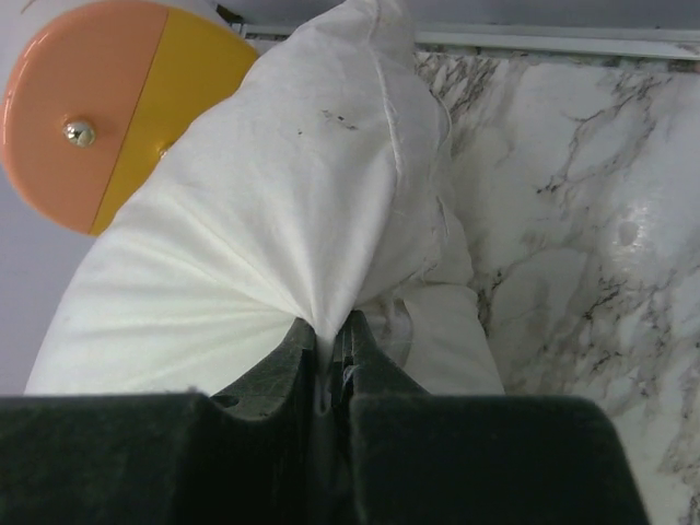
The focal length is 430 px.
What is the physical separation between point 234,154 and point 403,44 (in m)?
0.099

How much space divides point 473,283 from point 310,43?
0.217m

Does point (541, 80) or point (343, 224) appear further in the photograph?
point (541, 80)

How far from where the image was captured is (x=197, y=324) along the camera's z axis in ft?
0.488

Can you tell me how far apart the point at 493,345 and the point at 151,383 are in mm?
246

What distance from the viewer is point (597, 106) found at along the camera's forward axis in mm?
282

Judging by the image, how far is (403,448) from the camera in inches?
1.25

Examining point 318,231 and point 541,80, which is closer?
point 318,231

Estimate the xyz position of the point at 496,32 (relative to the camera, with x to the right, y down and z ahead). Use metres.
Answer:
(0.117, -0.188, 0.345)

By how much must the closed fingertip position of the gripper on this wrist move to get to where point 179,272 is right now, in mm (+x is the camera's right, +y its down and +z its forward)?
(-55, -15, 4)

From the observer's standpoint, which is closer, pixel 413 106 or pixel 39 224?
pixel 413 106

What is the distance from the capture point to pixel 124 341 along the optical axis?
15.7cm

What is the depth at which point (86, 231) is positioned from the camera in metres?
0.396

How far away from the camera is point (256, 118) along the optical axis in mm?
165

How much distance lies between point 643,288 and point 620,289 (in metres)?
0.012

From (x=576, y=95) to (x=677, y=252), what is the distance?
0.399 feet

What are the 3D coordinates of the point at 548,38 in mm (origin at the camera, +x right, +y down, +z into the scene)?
(144, -165, 311)

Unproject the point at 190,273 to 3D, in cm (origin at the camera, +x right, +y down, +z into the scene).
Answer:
(-5.7, 0.3, 15.2)

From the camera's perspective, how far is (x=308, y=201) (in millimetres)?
142

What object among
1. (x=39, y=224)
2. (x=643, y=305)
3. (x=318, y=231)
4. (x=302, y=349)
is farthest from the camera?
(x=39, y=224)

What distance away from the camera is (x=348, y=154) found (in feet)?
0.498

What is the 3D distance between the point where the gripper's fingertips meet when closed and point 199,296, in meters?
0.047

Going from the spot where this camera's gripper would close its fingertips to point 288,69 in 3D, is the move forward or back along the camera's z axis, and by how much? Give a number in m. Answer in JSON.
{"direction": "forward", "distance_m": 0.029}

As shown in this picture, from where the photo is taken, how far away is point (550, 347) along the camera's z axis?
29.4cm

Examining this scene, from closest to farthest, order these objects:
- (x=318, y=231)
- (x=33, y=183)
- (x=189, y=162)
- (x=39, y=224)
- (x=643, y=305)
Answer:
(x=318, y=231), (x=189, y=162), (x=643, y=305), (x=33, y=183), (x=39, y=224)

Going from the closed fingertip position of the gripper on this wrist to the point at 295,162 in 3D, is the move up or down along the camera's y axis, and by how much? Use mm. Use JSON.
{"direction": "up", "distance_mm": 54}

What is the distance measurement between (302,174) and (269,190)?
0.012 metres
